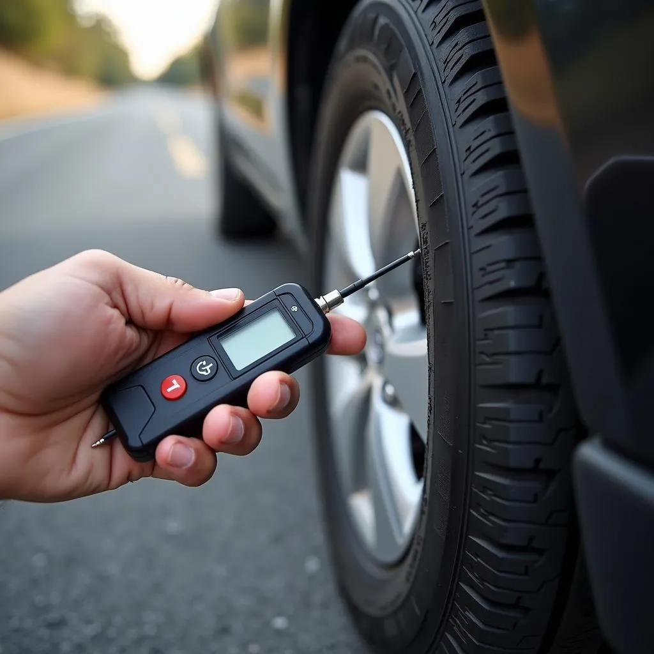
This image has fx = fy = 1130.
* **length (the wheel spoke near (390, 474)):** 17.6 centimetres
